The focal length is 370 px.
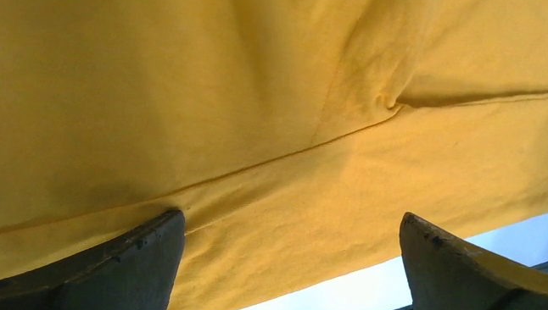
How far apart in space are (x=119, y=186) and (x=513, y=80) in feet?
0.713

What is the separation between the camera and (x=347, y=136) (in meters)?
0.172

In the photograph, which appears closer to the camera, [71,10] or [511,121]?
[71,10]

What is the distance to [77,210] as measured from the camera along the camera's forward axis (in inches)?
5.31

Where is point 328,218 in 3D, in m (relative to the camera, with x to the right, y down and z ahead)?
(0.029, 0.034, 0.193)

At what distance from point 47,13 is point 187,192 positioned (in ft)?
0.249

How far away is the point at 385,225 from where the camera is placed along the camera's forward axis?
8.55 inches

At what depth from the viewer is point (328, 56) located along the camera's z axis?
150 mm

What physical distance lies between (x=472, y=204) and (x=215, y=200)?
0.622 ft

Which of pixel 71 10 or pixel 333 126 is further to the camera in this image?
pixel 333 126

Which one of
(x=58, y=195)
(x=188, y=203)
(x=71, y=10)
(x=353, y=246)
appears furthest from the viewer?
(x=353, y=246)

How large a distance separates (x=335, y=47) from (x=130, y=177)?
0.095 m

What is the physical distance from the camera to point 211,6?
4.91 inches

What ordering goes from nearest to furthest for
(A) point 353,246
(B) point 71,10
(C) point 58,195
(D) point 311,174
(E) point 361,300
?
(B) point 71,10 → (C) point 58,195 → (D) point 311,174 → (A) point 353,246 → (E) point 361,300

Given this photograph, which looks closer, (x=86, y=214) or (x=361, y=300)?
(x=86, y=214)

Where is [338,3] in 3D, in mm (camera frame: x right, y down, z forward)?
(25, -59, 143)

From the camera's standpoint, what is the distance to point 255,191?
6.48 inches

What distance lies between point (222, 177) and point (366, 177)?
0.260ft

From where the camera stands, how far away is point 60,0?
107mm

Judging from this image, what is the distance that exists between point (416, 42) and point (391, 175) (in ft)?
0.237

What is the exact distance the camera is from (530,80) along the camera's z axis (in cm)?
21.5

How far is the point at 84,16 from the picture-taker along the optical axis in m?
0.111

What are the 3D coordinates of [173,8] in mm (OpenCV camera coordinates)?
(-32, -47, 120)
